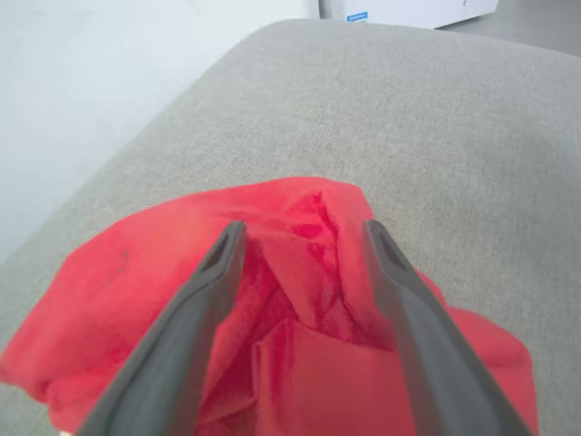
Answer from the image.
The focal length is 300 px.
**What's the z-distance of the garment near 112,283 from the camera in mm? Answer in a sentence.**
The camera is separated from the garment near 112,283 by 137 mm.

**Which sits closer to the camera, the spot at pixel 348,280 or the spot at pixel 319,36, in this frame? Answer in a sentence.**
The nearer to the camera, of the spot at pixel 348,280 and the spot at pixel 319,36, is the spot at pixel 348,280.

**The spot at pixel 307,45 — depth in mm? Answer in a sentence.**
Relative to the camera, the spot at pixel 307,45 sits at a depth of 378 mm.

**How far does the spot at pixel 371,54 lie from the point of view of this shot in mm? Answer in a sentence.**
In this image, the depth of the spot at pixel 371,54 is roughly 339 mm.

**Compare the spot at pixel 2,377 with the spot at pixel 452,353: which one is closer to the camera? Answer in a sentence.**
Comparing the spot at pixel 2,377 and the spot at pixel 452,353, the smaller distance from the camera belongs to the spot at pixel 452,353.

